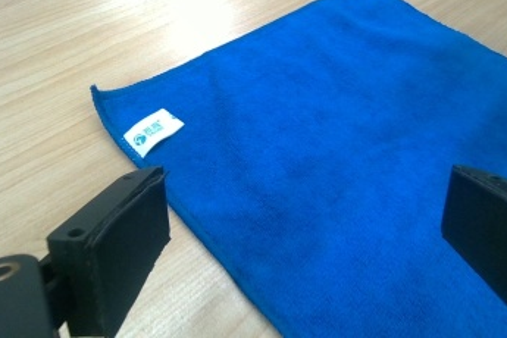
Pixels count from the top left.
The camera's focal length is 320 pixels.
**Question:** Let me know the length of the little white tag at (160, 124). Tell me briefly.
**Answer:** 0.032 metres, roughly.

**Question:** What distance is the little white tag at (160, 124) from the camera at? Tell me briefly.
**Answer:** Depth: 0.208 metres.

**Question:** How far does the camera sit from the fabric at (334, 109)? Tell me briefly.
**Answer:** The camera is 0.229 metres from the fabric at (334, 109).

